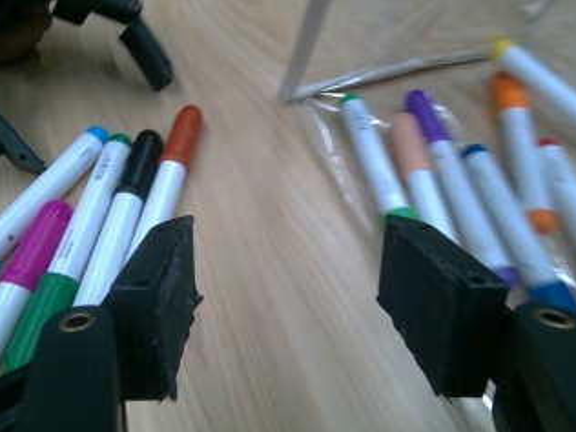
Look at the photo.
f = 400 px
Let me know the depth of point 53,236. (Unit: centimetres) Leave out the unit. 17.5
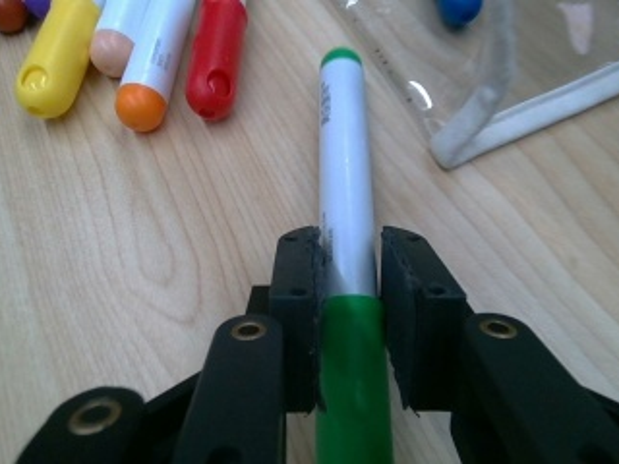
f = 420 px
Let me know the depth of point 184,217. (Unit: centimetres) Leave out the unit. 12.9
